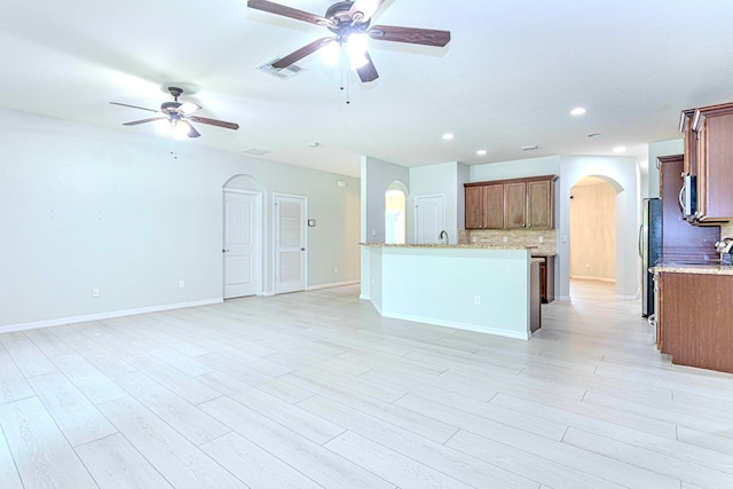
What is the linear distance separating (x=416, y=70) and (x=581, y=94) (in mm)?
1903

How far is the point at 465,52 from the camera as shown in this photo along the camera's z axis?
3.00 meters

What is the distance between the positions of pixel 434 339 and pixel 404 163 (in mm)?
4413

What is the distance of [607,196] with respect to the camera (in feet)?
31.6

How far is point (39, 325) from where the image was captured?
4723mm

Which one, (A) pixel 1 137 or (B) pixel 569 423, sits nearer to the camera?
(B) pixel 569 423

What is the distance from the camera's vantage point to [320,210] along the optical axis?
27.6 ft

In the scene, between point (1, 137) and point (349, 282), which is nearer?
point (1, 137)

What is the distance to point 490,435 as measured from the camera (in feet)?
6.96

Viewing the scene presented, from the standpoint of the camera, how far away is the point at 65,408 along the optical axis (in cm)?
249

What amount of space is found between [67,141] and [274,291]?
13.4 feet

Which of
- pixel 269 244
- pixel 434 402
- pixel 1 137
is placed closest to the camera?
pixel 434 402

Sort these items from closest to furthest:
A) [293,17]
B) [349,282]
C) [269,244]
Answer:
1. [293,17]
2. [269,244]
3. [349,282]

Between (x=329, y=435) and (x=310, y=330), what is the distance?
2.47 meters

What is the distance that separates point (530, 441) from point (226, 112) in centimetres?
453

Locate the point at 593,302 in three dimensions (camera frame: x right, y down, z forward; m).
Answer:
(4.03, 1.04, 6.49)

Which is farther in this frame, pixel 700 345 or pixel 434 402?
pixel 700 345

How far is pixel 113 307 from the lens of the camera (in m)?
5.36

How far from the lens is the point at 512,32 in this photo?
271cm

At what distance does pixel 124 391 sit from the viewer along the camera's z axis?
275 centimetres

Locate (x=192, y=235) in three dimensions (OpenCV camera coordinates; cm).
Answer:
(-295, -16, 621)

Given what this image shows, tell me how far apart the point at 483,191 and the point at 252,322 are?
511cm

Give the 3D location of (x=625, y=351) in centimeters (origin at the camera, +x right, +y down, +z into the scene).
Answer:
(263, 108, 371)
